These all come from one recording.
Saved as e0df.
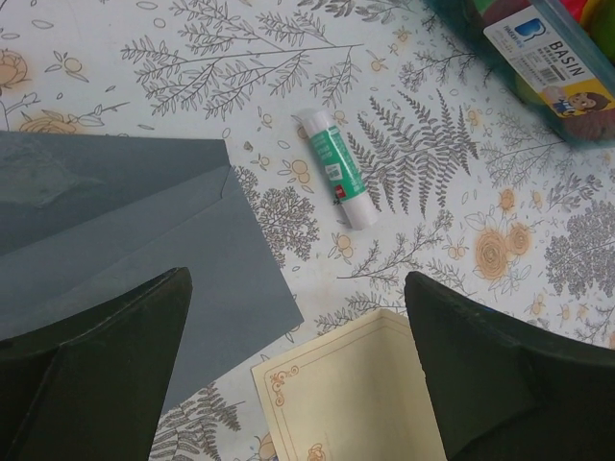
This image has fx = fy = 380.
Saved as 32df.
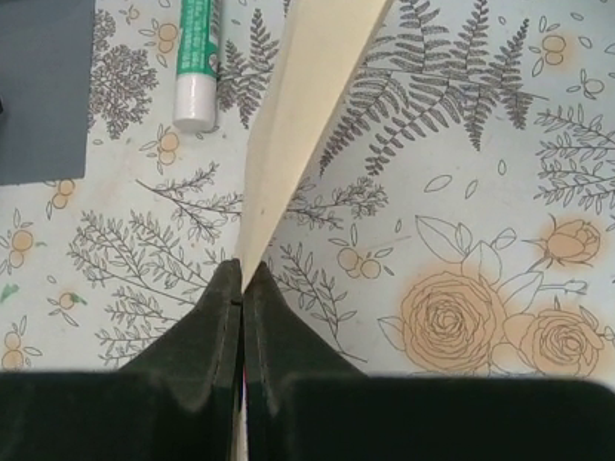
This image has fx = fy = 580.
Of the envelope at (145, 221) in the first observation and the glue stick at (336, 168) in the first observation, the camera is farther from the glue stick.
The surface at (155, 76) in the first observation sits 22 cm from the camera.
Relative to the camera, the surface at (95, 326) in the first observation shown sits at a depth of 9 cm.
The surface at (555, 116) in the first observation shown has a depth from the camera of 35 cm.
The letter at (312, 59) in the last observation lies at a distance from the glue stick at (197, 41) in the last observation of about 17 cm.
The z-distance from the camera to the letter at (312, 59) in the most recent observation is 11 cm.
